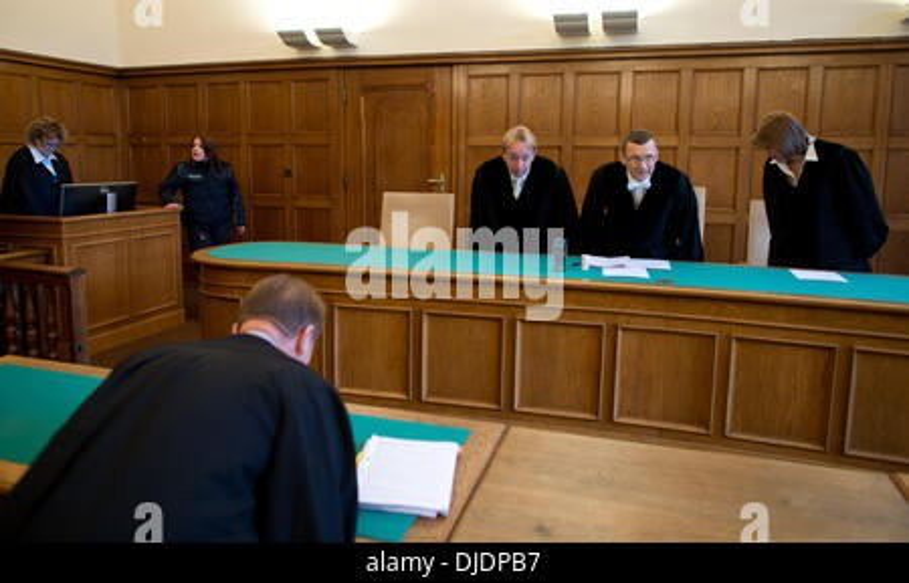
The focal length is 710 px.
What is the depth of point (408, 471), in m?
1.589
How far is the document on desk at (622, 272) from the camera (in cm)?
359.8
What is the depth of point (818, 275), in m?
3.518
